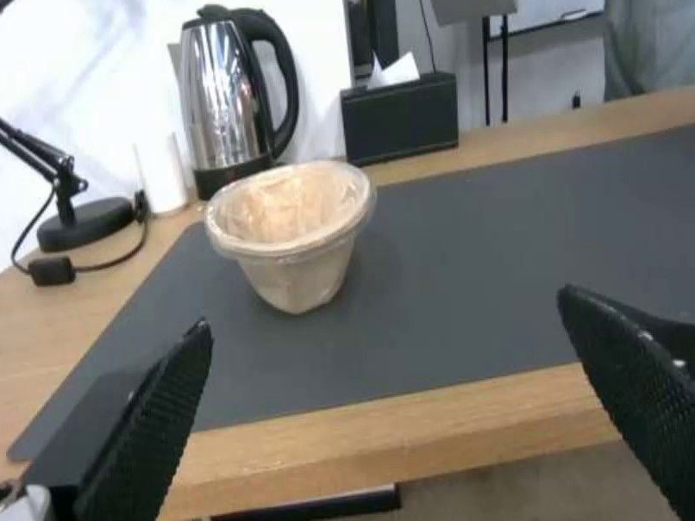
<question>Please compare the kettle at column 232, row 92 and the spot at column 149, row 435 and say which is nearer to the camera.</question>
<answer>the spot at column 149, row 435</answer>
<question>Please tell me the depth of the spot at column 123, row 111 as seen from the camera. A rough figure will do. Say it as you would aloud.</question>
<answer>eighty-three centimetres</answer>
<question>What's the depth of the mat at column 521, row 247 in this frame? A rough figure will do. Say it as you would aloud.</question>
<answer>thirty-eight centimetres</answer>
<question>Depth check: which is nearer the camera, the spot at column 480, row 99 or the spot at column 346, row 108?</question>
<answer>the spot at column 346, row 108</answer>
